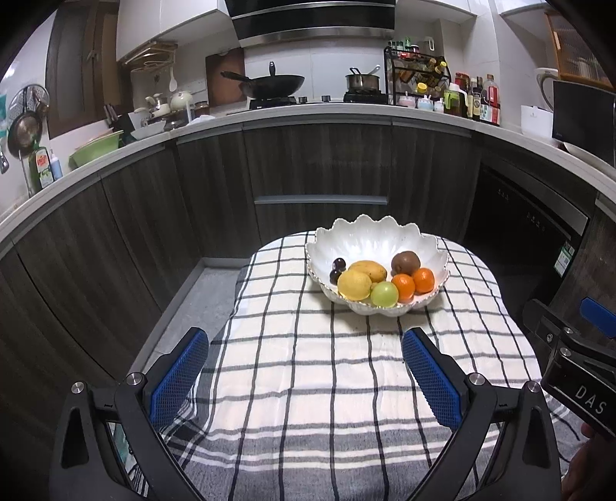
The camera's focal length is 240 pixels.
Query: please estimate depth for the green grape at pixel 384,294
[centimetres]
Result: It's about 37.8 centimetres away.
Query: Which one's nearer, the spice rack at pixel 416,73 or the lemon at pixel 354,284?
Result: The lemon is the nearer one.
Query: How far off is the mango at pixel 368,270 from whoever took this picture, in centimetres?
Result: Maybe 43.5 centimetres.
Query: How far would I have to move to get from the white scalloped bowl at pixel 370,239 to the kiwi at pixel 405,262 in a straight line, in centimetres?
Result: Just about 13.4 centimetres.
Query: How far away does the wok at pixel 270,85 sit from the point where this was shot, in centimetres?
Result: The wok at pixel 270,85 sits about 85.0 centimetres away.
